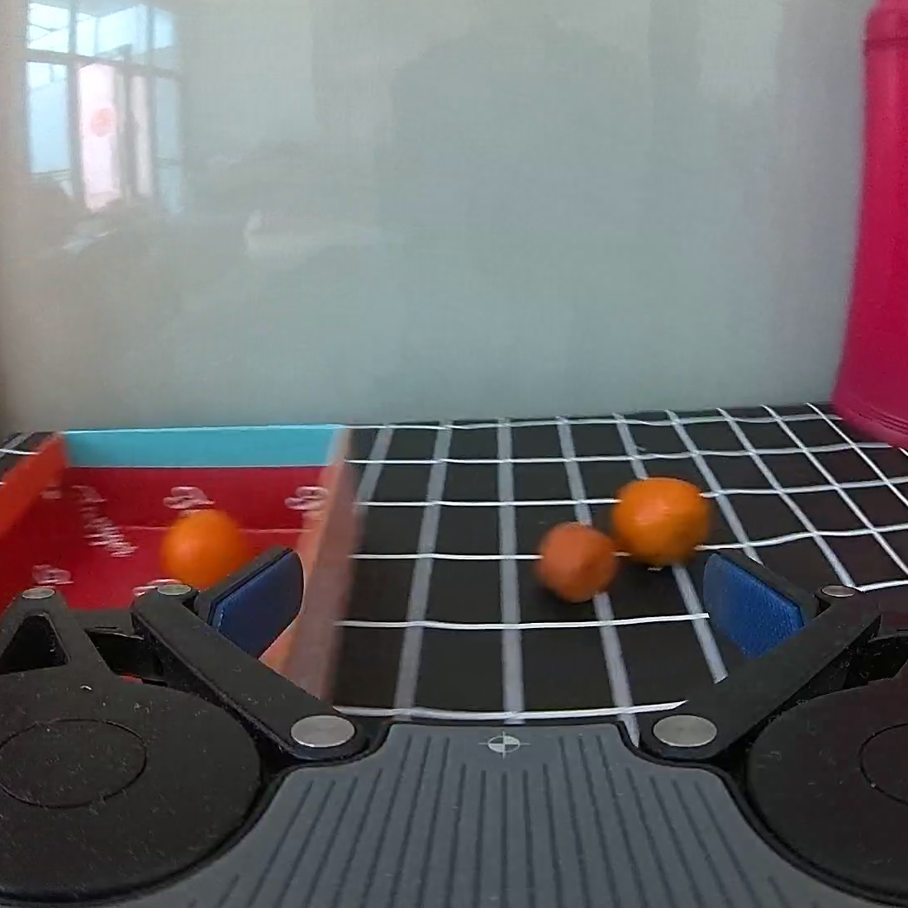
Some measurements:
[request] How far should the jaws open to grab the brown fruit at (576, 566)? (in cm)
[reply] The brown fruit at (576, 566): about 3.4 centimeters.
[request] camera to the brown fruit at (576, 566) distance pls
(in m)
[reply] Roughly 0.244 meters from the viewpoint.
